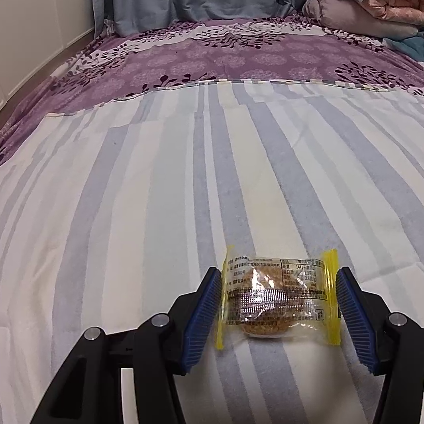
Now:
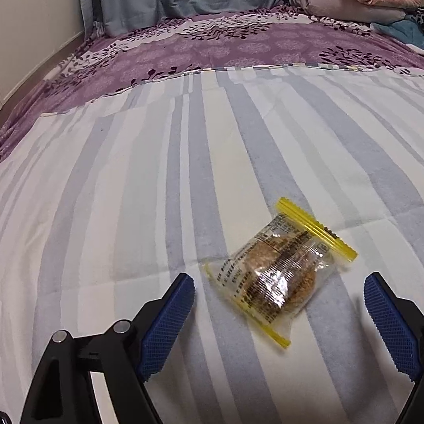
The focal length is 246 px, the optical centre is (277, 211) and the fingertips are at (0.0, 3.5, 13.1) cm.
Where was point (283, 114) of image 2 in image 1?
[312, 144]
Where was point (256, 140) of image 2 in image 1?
[288, 175]
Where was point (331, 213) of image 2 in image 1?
[367, 260]
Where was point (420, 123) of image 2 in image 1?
out of view
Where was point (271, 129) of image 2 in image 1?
[302, 161]
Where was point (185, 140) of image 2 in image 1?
[211, 167]
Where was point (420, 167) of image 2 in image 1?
out of view
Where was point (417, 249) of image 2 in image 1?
out of view
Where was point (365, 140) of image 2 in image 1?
[395, 179]
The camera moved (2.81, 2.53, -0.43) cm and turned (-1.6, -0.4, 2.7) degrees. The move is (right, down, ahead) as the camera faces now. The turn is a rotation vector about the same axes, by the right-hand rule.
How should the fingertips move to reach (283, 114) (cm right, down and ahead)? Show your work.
In image 1: (312, 144)
Lens distortion: small
Without the rotation = (312, 144) rotated by (1.6, 0.4, -2.7) degrees = (311, 135)
Disparity in x = 311 - 283 = 28 px
Pixels from centre = 311 - 277 = 34 px
Depth = (focal length · move right - pixels from centre · move ahead) / disparity = (246 · 2.81 - 34 · (-0.43)) / 28 = (691.26 - (-14.62)) / 28 = 705.88 / 28 = 25.2 cm
Right of the camera ≈ 0.6 cm
Down from the camera ≈ -10.5 cm
Offset = (right, down, depth) - fingertips = (0.6, -10.5, 25.2) - (0.0, 3.5, 13.1) = (0.6, -14.0, 12.1) cm
Would closing now pinch that exact spot? no
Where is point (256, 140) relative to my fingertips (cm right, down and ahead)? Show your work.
In image 1: (288, 175)
Lens distortion: small
Without the rotation = (288, 175) rotated by (1.6, 0.4, -2.7) degrees = (288, 167)
Disparity in x = 288 - 256 = 32 px
Pixels from centre = 288 - 277 = 11 px
Depth = (focal length · move right - pixels from centre · move ahead) / disparity = (246 · 2.81 - 11 · (-0.43)) / 32 = (691.26 - (-4.73)) / 32 = 695.99 / 32 = 21.7 cm
Right of the camera ≈ -1.9 cm
Down from the camera ≈ -6.5 cm
Offset = (right, down, depth) - fingertips = (-1.9, -6.5, 21.7) - (0.0, 3.5, 13.1) = (-1.9, -10.0, 8.6) cm
Would closing now pinch that exact spot? no
